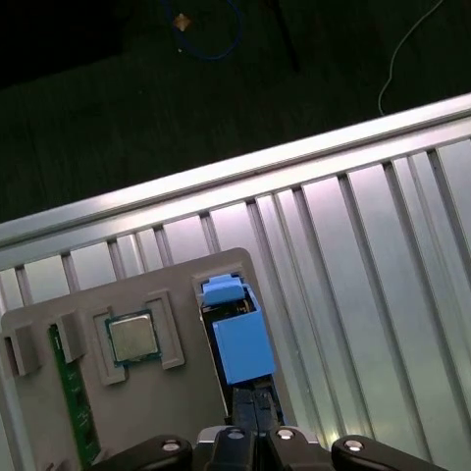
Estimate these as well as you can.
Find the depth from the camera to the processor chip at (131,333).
29.3 cm
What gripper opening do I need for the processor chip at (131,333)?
3.3 cm
